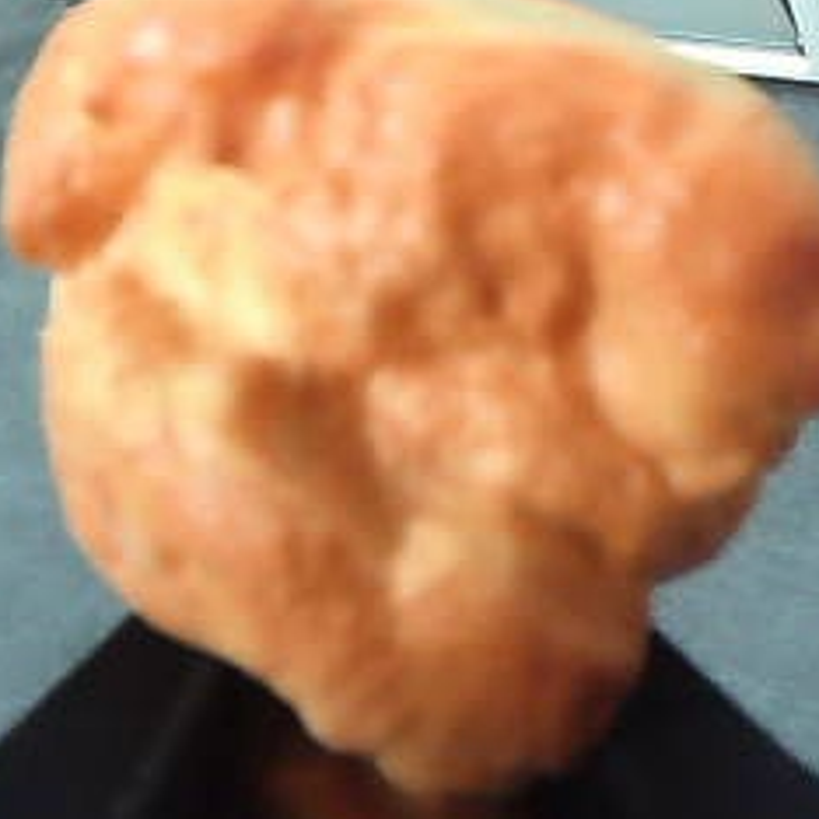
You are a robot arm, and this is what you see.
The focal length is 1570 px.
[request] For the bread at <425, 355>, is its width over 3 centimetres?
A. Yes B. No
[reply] A
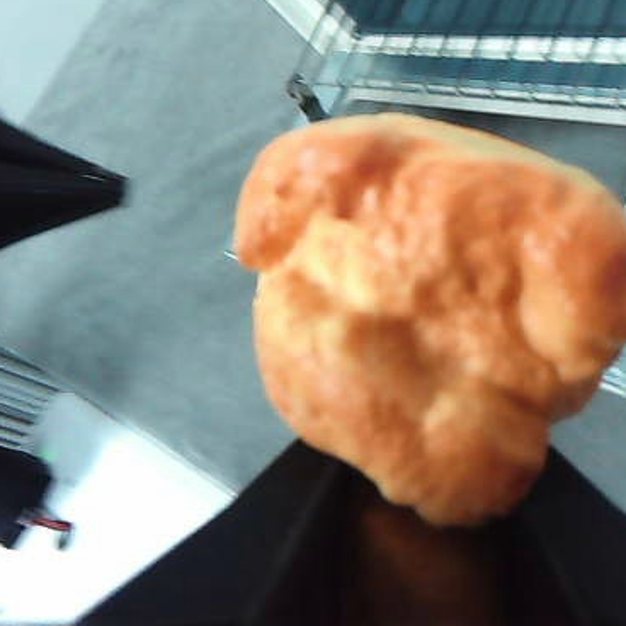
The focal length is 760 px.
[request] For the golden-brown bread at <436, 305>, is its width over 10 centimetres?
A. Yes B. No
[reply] B
